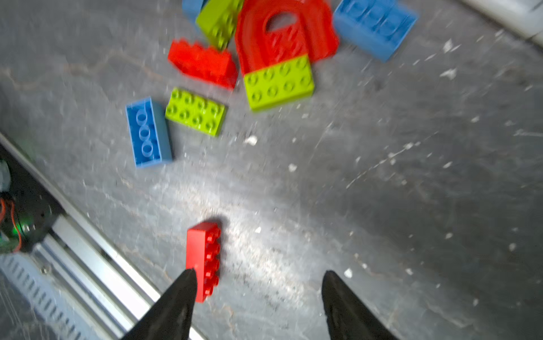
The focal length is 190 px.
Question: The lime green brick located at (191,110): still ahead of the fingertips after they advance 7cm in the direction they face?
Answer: Yes.

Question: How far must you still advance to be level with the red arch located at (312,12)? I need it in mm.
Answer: 169mm.

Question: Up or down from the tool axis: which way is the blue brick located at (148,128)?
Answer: Up.

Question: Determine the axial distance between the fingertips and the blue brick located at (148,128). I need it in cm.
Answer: 13.7cm.

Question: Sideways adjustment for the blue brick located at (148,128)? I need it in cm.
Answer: 11.6cm left.

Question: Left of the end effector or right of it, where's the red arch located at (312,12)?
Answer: Right.

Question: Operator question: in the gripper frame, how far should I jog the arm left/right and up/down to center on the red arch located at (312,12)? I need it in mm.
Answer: 53mm right; 133mm up.

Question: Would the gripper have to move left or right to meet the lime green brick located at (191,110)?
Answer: Left.

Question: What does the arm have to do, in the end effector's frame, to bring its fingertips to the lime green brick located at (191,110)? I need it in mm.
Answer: 73mm left; 48mm up; 151mm forward.

